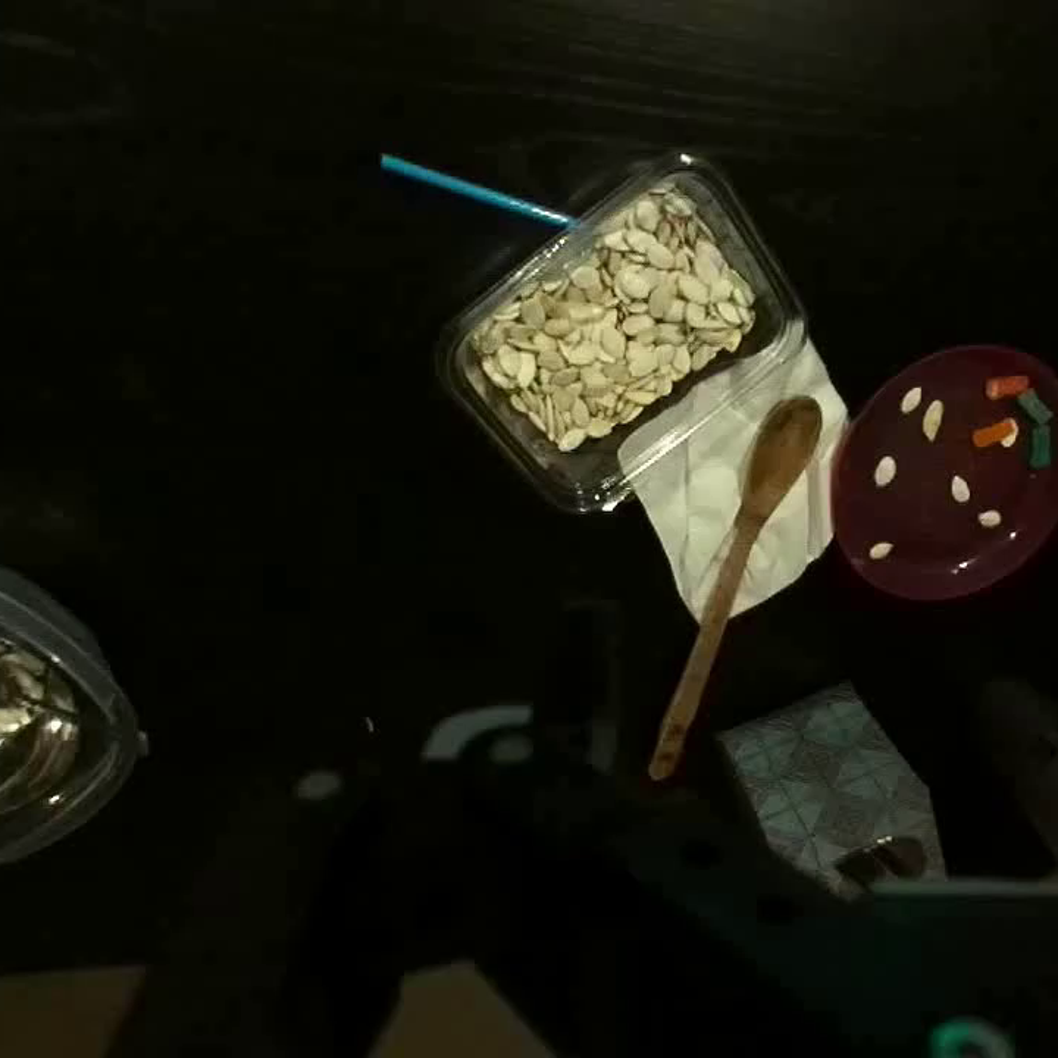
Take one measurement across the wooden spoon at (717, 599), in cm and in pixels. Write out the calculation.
Real size: about 28.4 cm
Endpoints: (649, 758), (806, 397)
Size in pixels = sqrt((806 - 649)^2 + (758 - 397)^2) = 394 px
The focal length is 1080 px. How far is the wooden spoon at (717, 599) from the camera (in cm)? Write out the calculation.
Depth = focal length * real size / size in pixels = 1080 * 28.4 / 394 = 77.8 cm
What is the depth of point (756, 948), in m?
0.081
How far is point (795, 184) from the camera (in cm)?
64.2
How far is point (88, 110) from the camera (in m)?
0.533
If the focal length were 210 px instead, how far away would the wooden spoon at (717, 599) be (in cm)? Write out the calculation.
Depth = focal length * real size / size in pixels = 210 * 28.4 / 394 = 15.1 cm
